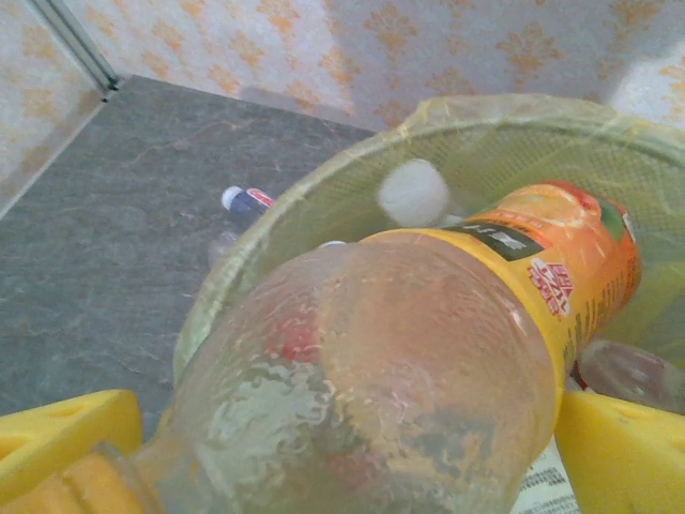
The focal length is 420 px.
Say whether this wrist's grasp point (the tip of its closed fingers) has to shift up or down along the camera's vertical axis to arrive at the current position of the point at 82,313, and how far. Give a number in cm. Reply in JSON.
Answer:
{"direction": "down", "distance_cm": 4.0}

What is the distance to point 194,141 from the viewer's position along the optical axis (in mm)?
637

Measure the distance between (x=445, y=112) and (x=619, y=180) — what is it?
9.1cm

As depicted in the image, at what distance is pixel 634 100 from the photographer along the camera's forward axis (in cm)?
39.4

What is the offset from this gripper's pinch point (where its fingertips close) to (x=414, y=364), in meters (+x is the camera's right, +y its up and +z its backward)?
(0.012, 0.015, 0.019)

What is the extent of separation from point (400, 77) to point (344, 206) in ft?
1.08

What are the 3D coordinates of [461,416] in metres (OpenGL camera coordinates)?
(0.020, -0.028, -0.072)

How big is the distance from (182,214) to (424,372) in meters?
0.56

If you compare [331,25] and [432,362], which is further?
[331,25]

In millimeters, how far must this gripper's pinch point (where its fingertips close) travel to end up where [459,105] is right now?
166

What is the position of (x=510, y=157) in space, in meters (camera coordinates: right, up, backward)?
(0.084, 0.049, -0.215)

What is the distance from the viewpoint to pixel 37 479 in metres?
0.07

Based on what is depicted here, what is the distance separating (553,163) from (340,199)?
11.0cm

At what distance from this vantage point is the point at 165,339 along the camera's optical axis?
0.49 metres

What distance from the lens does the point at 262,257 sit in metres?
0.19

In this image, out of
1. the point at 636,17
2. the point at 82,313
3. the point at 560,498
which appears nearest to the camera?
the point at 560,498

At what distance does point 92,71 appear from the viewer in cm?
74.0

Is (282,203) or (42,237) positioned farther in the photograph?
(42,237)

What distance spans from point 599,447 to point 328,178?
0.16 metres

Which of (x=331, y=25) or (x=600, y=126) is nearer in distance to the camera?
(x=600, y=126)

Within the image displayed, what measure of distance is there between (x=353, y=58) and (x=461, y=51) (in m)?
0.13

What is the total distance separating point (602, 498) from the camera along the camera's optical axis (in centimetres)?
7.9

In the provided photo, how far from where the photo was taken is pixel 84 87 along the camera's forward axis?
753 mm

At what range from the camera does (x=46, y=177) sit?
0.65m

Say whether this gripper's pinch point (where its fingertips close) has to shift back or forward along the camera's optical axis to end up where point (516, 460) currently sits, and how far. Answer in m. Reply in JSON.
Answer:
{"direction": "back", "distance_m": 0.017}

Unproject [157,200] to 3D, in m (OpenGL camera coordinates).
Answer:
(-0.269, 0.075, -0.592)

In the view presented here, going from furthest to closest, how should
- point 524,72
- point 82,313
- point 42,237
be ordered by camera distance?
1. point 42,237
2. point 82,313
3. point 524,72
